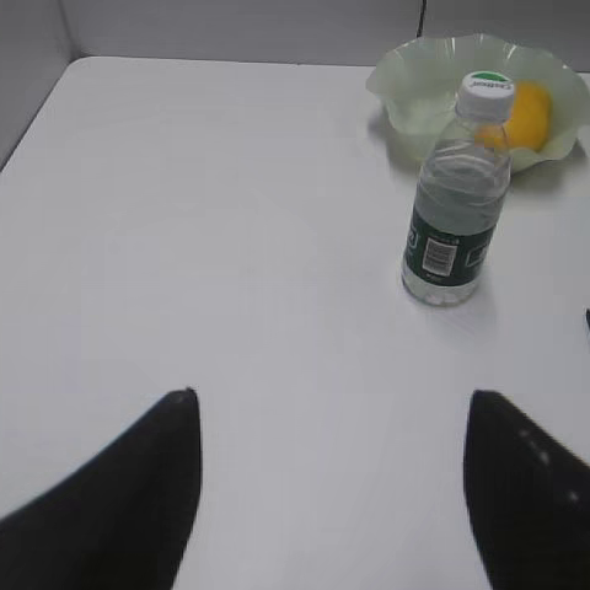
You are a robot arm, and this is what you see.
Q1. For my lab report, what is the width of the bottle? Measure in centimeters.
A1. Approximately 5.6 cm.

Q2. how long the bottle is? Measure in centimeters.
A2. Approximately 16.9 cm.

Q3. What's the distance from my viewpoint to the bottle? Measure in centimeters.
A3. Approximately 37.6 cm.

